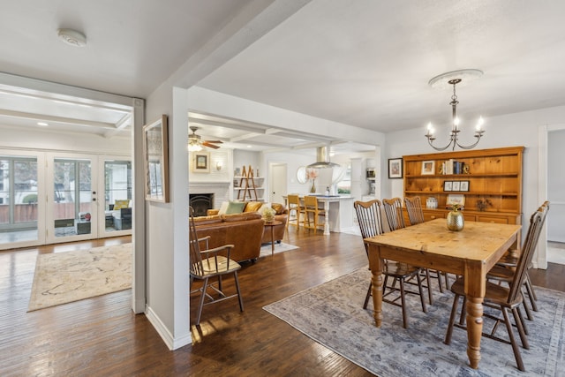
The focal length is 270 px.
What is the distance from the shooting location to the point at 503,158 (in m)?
4.23

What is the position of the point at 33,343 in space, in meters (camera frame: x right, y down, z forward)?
(-2.06, 1.29, 2.23)

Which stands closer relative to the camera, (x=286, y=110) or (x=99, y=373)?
(x=99, y=373)

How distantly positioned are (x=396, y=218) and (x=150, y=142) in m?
2.92

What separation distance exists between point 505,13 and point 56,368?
12.4 feet

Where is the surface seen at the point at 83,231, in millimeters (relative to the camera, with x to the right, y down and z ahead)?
(-4449, 967, 6004)

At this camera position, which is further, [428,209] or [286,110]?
[428,209]

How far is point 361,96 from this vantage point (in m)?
3.10

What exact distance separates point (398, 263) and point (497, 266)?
0.95 meters

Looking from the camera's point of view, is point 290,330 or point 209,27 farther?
point 290,330

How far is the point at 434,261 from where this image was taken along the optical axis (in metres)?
2.09

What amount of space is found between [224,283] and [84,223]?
4.49 metres

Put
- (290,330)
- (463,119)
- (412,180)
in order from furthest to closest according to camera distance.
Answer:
(412,180), (463,119), (290,330)

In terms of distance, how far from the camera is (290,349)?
214 cm

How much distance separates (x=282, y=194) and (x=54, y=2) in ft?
28.2

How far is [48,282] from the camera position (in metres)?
3.51

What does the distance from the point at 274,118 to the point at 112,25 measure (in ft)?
7.02

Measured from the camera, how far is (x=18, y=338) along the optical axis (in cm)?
230

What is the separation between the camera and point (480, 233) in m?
2.75

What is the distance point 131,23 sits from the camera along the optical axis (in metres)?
1.48

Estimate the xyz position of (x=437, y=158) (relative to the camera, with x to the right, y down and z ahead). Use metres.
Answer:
(2.75, -0.53, 4.77)

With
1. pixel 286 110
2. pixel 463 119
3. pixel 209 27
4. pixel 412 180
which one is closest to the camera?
pixel 209 27

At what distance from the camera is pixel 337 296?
309cm
